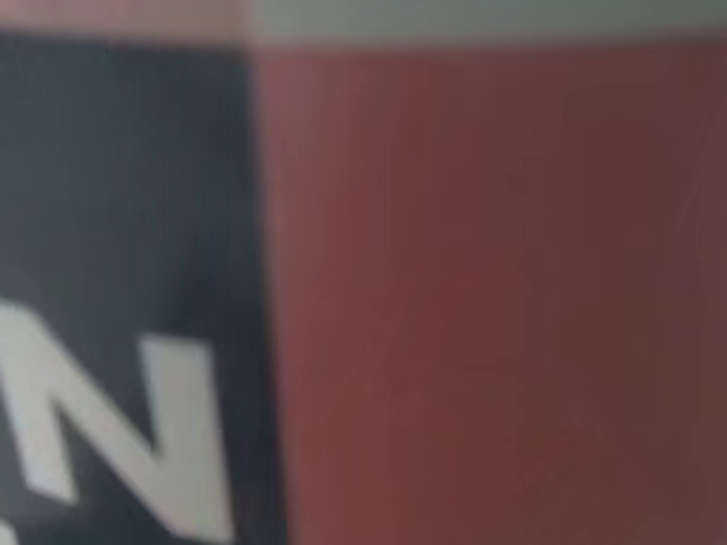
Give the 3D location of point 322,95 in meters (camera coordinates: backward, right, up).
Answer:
(-0.042, -0.002, 0.006)

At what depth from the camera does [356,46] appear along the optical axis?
0.041m

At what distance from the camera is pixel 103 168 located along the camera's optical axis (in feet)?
0.145

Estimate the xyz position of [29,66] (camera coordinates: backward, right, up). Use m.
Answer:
(-0.043, -0.013, 0.008)

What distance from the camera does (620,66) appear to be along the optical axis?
1.65 inches

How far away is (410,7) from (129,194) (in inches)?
0.52

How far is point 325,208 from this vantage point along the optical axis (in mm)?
44

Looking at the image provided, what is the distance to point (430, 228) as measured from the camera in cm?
4.4

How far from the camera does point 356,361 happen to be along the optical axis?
1.84 inches

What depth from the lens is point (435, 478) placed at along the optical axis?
4.9 centimetres

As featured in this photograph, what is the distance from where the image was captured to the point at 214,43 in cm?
4.1

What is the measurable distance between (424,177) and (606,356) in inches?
0.44

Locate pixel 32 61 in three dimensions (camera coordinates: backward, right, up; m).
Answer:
(-0.043, -0.013, 0.008)

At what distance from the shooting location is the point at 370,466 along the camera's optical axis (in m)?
0.049
